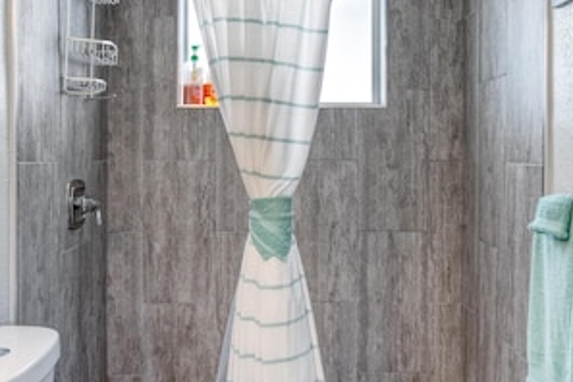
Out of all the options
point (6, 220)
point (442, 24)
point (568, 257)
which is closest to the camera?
point (568, 257)

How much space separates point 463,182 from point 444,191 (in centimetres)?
9

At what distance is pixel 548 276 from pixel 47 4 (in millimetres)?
1712

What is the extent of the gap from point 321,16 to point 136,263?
139 cm

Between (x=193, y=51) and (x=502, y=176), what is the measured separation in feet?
4.59

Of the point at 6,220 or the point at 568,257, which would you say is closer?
the point at 568,257

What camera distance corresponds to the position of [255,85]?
6.50 feet

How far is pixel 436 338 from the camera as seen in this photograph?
2.85 m

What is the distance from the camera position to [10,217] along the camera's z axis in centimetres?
183

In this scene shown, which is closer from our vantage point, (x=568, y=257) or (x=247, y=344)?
(x=568, y=257)

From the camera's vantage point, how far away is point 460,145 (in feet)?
9.23

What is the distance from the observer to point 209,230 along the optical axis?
281 cm

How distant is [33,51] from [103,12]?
0.78 meters

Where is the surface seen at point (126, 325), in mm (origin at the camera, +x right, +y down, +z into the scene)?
(-686, 571, 2837)

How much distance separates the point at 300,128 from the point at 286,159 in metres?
0.10

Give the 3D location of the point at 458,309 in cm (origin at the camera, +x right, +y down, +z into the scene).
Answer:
(74, 50, 284)

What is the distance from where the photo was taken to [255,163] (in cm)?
201

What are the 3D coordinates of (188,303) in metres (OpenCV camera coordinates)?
(-0.42, 0.48, 2.84)

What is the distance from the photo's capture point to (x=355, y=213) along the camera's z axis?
2827 mm

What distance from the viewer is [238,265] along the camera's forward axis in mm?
2824

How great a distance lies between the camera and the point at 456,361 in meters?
2.85

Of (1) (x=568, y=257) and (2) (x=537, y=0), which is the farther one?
(2) (x=537, y=0)

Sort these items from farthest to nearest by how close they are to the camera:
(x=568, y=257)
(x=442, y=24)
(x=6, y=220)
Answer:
1. (x=442, y=24)
2. (x=6, y=220)
3. (x=568, y=257)
